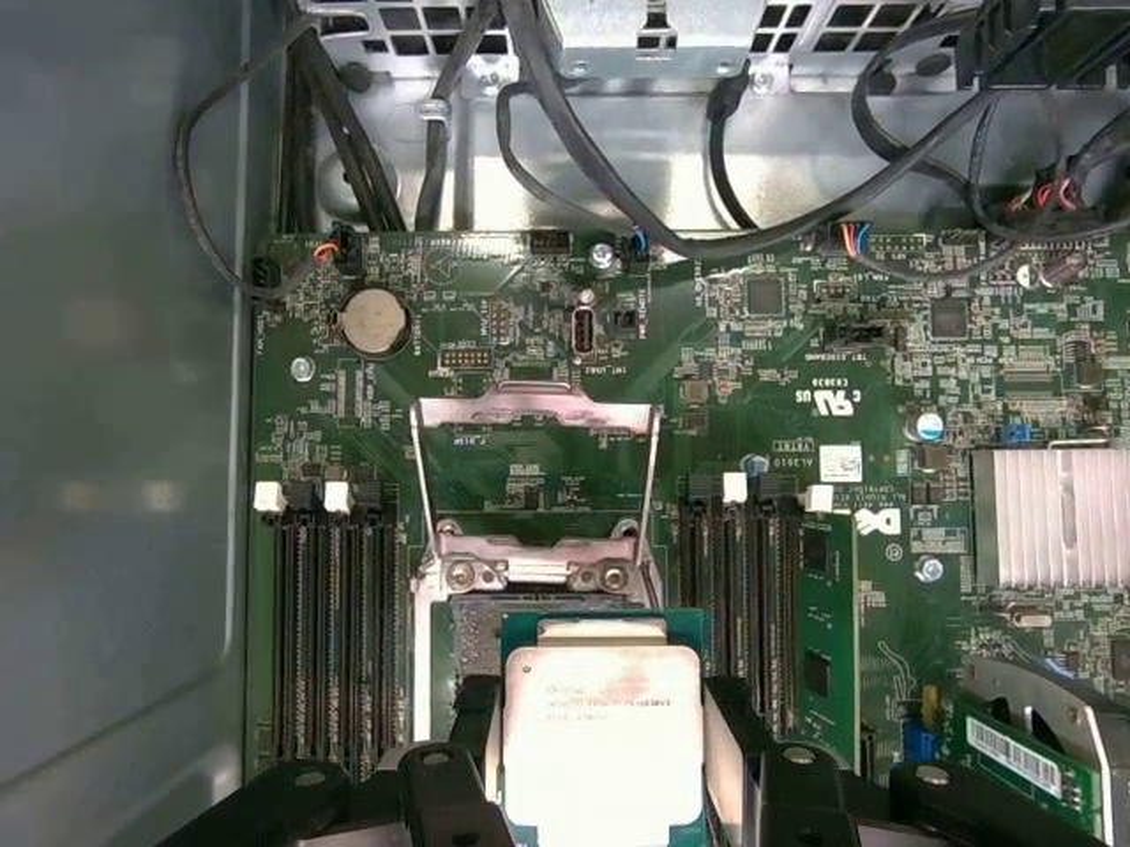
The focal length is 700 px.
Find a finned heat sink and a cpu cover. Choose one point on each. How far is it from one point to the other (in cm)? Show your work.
Finned heat sink: pixel (1053, 519), depth ≈ 20.3 cm
Cpu cover: pixel (530, 408), depth ≈ 21.8 cm
Offset across the image ≈ 15.7 cm
Depth offset = 21.8 − 20.3 = 1.5 cm
Total distance = √(offset across the image² + depth offset²) = √(15.7² + 1.5²) = 15.8 cm
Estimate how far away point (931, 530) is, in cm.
21.6
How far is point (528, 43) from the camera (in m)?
0.155
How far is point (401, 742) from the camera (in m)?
0.213
